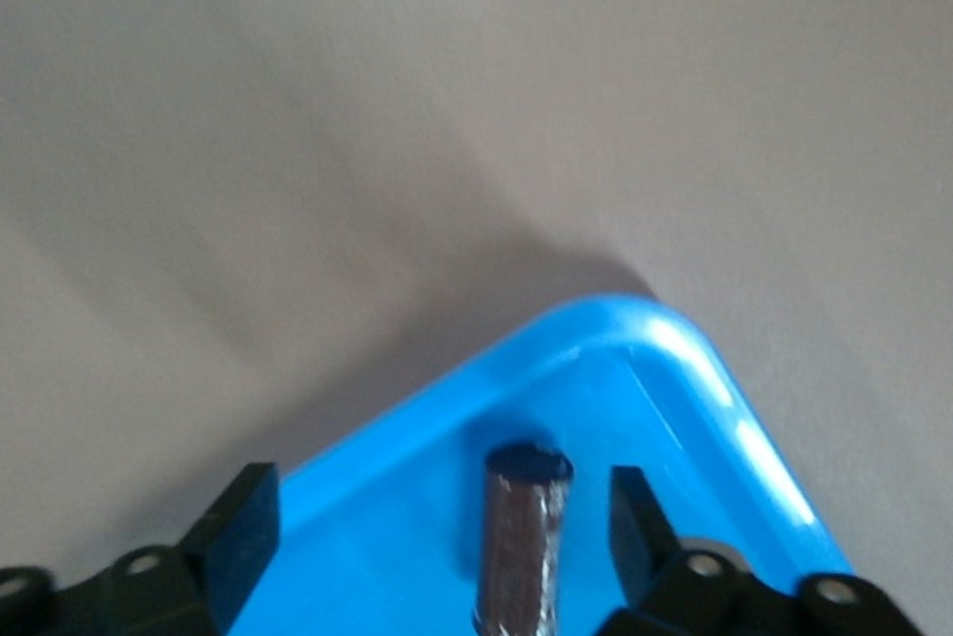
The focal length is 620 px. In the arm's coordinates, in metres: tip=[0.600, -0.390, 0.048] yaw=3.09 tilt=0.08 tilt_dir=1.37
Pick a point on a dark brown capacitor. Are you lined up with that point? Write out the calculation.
Dark brown capacitor: pixel (529, 478)
Where the gripper would land: (454, 427)
Gap right in the picture ≈ 0.024 m
Gap up in the picture ≈ -0.007 m
Picture right, in the arm's axes = (cos(yaw), sin(yaw)) = (cos(3.09), sin(3.09)) = (-0.999, 0.052)
Picture up, in the arm's axes = (-sin(yaw), cos(yaw)) = (-0.052, -0.999)
Move = gap right × picture right + gap up × picture up = 0.024 × (-0.999, 0.052) + (-0.007) × (-0.052, -0.999) = (-0.024, 0.008) m
Target = tip + move = (0.600, -0.390) + (-0.024, 0.008) = (0.576, -0.382) m
Length of the move = √((-0.024)² + 0.008²) = 0.025 m
Lined up (within 0.02 m)? 0.025 ≥ 0.02, so no
